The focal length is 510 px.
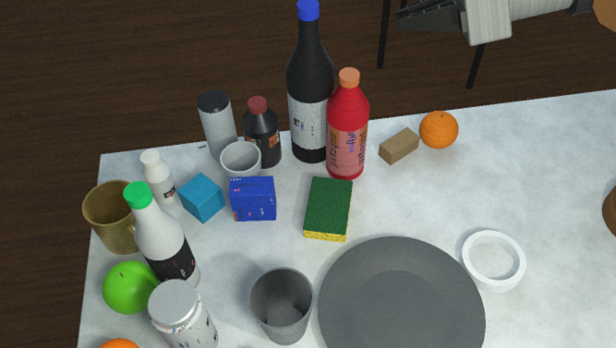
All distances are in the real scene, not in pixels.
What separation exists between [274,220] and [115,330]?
0.288 meters

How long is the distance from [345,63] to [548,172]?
4.681 ft

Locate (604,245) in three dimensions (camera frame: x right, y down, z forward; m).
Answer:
(0.468, 0.112, 0.794)

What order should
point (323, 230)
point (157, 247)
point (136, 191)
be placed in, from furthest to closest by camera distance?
point (323, 230)
point (157, 247)
point (136, 191)

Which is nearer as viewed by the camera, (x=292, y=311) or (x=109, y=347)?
(x=109, y=347)

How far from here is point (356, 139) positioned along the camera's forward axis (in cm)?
80.3

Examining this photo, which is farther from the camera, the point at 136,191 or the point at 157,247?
the point at 157,247

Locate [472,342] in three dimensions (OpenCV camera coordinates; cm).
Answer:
(22.6, 23.1, 69.1)

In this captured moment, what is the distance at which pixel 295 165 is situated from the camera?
35.75 inches

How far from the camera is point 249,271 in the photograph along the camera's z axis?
78.4 cm

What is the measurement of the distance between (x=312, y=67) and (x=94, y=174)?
137.9 centimetres

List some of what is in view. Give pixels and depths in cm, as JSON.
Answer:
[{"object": "mug", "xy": [111, 210], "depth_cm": 83.2}, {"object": "jar", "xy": [183, 320], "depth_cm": 59.1}, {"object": "box", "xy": [253, 198], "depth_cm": 78.8}, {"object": "can", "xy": [217, 121], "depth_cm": 82.8}]

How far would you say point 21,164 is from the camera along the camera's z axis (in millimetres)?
1907

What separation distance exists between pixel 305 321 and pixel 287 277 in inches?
2.67

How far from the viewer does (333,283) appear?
0.750 m

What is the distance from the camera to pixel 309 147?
2.866ft

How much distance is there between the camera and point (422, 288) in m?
0.755

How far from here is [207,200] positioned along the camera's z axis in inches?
31.86
